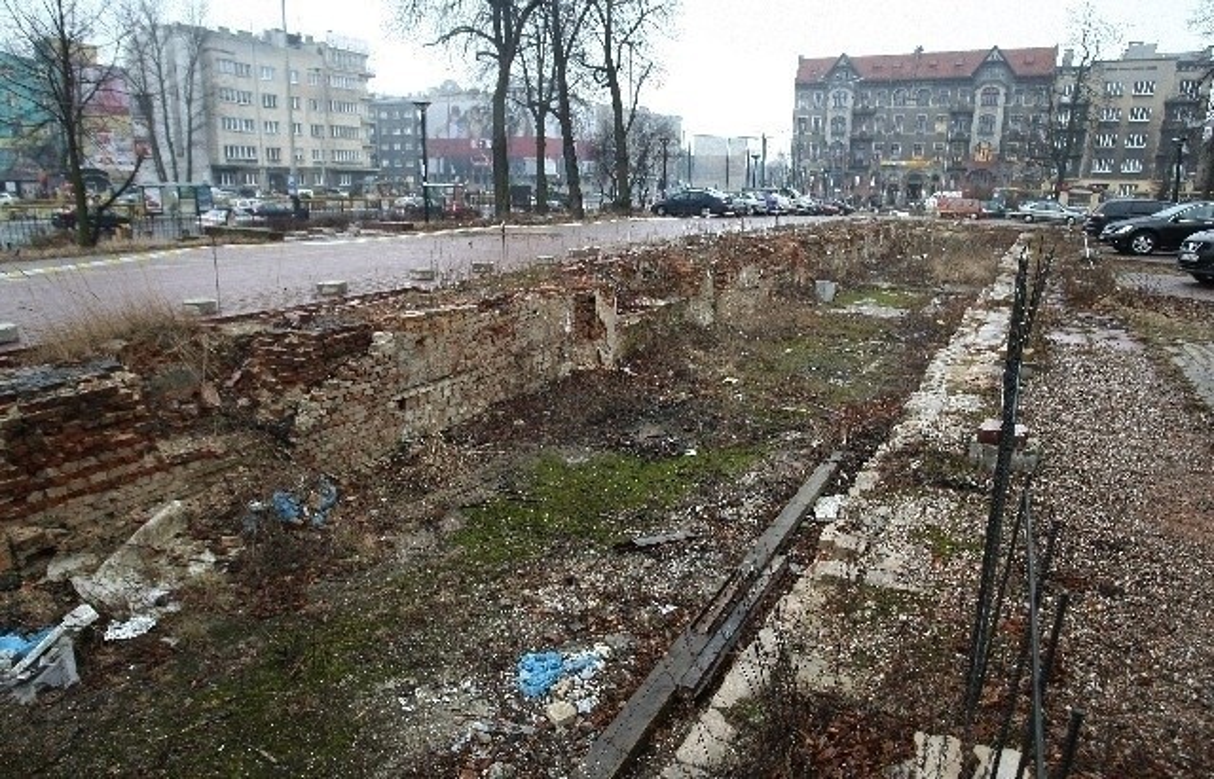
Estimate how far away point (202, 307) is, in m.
7.285
